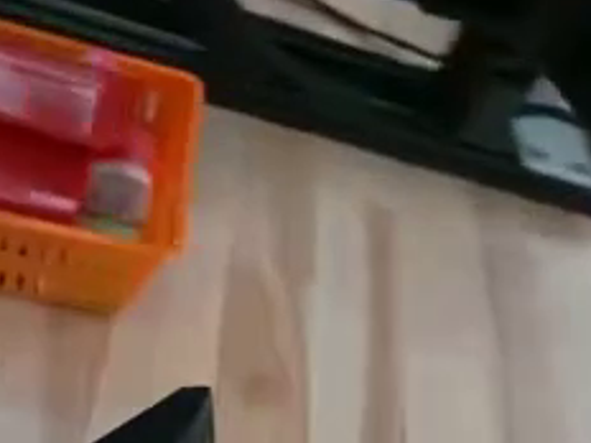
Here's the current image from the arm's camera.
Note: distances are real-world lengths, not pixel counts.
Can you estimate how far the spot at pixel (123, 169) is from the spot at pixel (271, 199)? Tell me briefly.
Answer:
About 3.8 inches apart.
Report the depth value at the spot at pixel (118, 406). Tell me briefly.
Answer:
Approximately 12.7 inches.
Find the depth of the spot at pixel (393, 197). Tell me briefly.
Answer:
Roughly 18.2 inches from the viewpoint.
